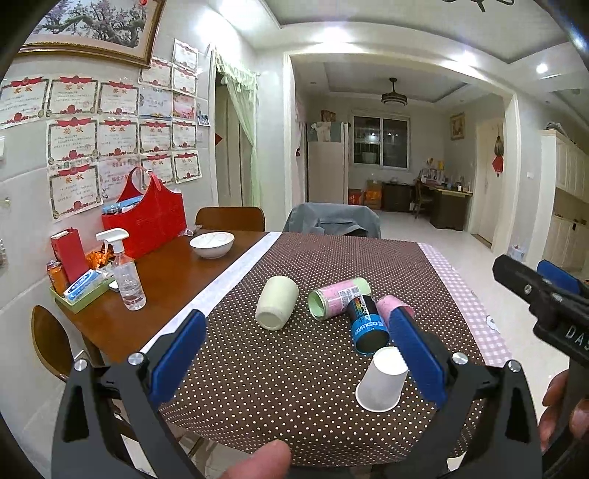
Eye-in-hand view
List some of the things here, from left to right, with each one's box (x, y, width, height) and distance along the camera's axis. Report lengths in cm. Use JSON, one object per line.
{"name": "clear spray bottle", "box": [96, 228, 50, 83], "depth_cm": 44.4}
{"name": "red bag", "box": [102, 167, 85, 92], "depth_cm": 87.3}
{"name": "white bowl", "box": [190, 232, 44, 27], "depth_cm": 82.4}
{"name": "wooden chair", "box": [196, 207, 69, 25], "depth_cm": 120.5}
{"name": "white paper cup", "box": [255, 276, 44, 55], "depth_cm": 43.2}
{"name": "black and blue can", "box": [346, 296, 44, 59], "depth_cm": 35.1}
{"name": "red box", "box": [348, 189, 15, 16], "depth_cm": 488.9}
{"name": "white paper cup", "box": [355, 347, 53, 66], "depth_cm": 24.2}
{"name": "pink cup", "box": [376, 295, 39, 33], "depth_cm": 42.6}
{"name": "wooden chair", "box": [414, 179, 20, 40], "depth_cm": 396.2}

